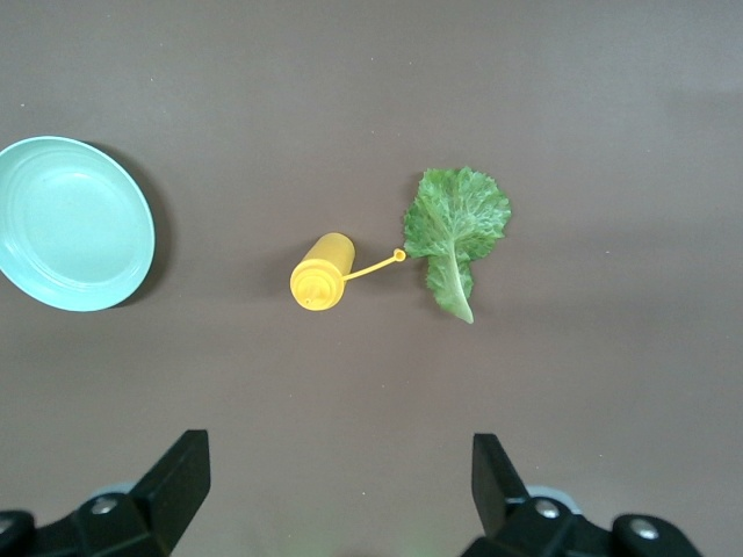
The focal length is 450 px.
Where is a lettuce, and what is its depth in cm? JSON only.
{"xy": [457, 215], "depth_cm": 49.4}
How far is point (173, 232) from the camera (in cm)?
52.6
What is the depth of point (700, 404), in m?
0.569
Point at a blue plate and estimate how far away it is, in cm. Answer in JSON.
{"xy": [76, 219], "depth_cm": 52.0}
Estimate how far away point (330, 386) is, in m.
0.576
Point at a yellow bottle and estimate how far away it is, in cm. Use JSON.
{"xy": [320, 275], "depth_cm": 38.0}
